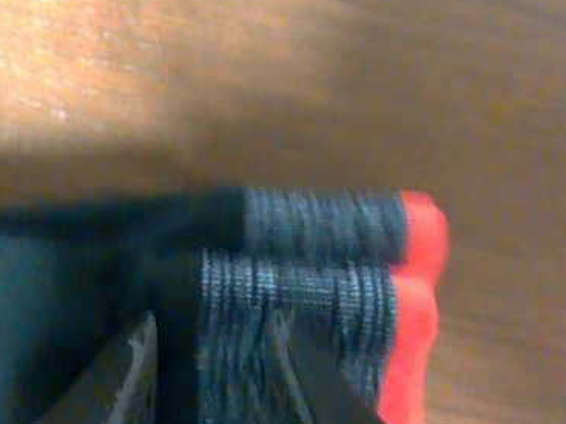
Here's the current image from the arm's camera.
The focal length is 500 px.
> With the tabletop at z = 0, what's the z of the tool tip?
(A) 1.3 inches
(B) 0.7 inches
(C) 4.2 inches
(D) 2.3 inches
A
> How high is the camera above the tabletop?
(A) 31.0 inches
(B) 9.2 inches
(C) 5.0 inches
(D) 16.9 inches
C
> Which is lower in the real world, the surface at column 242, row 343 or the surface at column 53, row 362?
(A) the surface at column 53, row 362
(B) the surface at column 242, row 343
A
